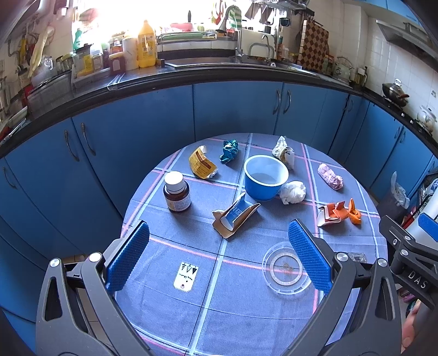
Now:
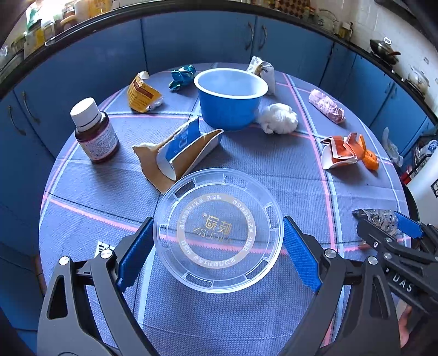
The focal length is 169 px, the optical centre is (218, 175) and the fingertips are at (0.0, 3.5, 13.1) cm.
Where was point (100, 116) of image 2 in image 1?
[185, 187]
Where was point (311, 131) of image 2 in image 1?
[314, 199]
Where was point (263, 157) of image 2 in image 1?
[281, 218]
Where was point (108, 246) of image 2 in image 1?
[189, 265]
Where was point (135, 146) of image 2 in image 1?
[213, 211]
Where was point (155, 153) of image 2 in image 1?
[222, 215]
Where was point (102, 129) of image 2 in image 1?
[186, 195]
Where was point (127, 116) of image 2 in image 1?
[192, 180]
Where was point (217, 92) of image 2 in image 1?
[258, 181]
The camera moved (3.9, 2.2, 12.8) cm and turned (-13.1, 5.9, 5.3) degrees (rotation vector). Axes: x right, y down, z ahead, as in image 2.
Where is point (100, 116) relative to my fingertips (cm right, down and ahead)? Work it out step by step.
In image 1: (185, 187)
Lens distortion: too large to triangulate
Estimated depth ≈ 13.6 cm
Right of the camera ≈ -12.3 cm
Down from the camera ≈ -6.1 cm
Offset = (right, down, depth) − fingertips = (-12.3, -6.1, 13.6) − (0.0, 3.5, 13.1) = (-12.3, -9.6, 0.5) cm
Would the fingertips close on that exact spot? no
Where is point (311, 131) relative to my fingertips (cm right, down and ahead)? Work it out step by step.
In image 1: (314, 199)
Lens distortion: too large to triangulate
Estimated depth ≈ 21.3 cm
Right of the camera ≈ 13.4 cm
Down from the camera ≈ -6.5 cm
Offset = (right, down, depth) − fingertips = (13.4, -6.5, 21.3) − (0.0, 3.5, 13.1) = (13.4, -10.0, 8.2) cm
Would the fingertips close on that exact spot? no
